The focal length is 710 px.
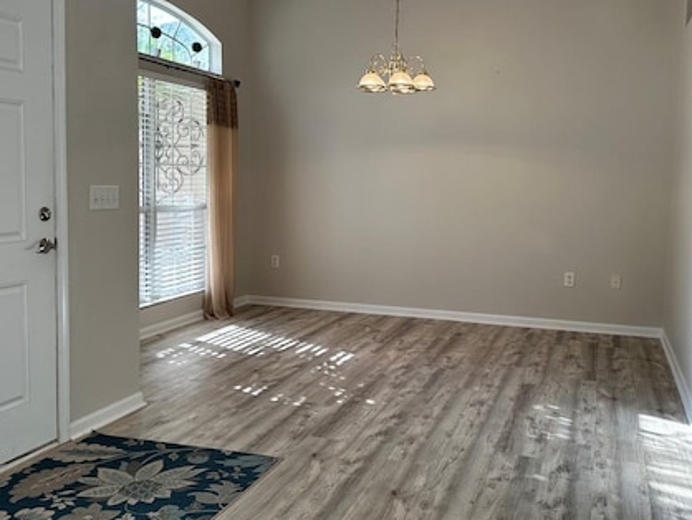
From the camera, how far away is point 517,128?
241 inches

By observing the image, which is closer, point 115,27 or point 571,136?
point 115,27

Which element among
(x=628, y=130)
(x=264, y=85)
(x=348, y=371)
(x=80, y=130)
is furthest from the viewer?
(x=264, y=85)

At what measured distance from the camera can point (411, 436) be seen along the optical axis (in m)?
3.56

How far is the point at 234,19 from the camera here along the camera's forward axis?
654 centimetres

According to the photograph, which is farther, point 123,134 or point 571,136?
point 571,136

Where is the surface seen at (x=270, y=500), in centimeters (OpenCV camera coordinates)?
(-30, 96, 285)

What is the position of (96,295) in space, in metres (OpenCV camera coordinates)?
(-1.25, 0.18, 3.58)

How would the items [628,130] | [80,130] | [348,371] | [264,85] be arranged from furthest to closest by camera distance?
1. [264,85]
2. [628,130]
3. [348,371]
4. [80,130]

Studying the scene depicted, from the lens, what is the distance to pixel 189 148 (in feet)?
19.8

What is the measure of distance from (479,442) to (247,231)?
4060 mm

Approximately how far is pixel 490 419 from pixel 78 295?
2221 mm

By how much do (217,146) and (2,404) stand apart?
3525 mm

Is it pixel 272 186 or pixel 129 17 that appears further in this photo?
pixel 272 186

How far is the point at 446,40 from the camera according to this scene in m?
6.23

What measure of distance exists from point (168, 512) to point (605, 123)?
473 cm

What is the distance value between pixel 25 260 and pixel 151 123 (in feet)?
8.54

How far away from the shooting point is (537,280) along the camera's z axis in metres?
6.19

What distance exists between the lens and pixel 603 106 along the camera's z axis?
230 inches

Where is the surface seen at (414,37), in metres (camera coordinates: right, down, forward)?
(0.62, -2.01, 6.33)

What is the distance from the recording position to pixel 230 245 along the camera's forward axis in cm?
643

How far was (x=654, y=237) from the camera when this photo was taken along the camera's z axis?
584 centimetres

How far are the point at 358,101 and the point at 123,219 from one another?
11.0 feet
